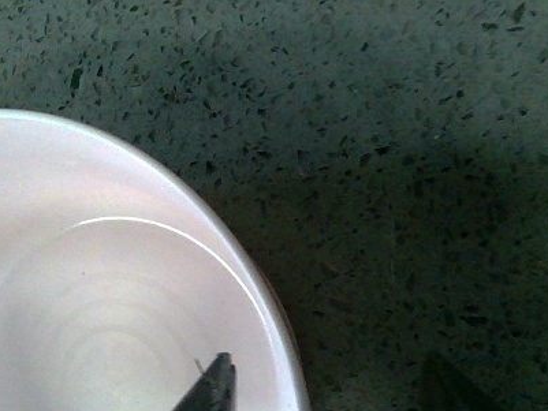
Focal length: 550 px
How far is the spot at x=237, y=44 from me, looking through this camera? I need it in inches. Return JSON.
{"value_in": 5.3}
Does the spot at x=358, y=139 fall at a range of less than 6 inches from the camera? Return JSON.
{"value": true}
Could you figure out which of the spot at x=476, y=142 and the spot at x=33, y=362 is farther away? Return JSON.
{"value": "spot at x=33, y=362"}
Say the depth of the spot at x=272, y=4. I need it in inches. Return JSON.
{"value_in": 5.2}
